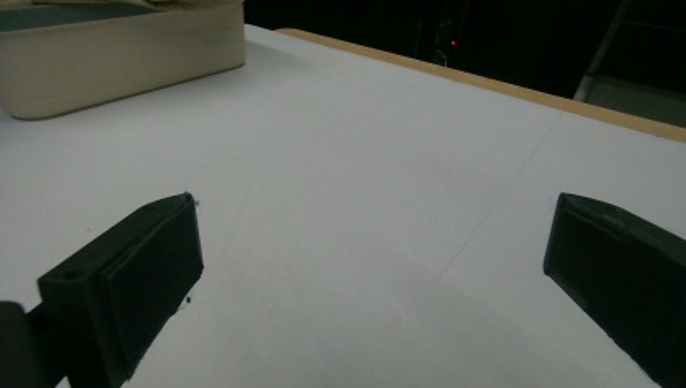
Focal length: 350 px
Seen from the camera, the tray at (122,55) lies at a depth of 33.1 centimeters.
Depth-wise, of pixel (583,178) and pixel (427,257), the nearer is pixel (427,257).
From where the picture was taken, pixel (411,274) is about 18.7 centimeters away.
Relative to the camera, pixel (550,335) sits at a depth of 16.1 centimeters.
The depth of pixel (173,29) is 35.4 centimeters.
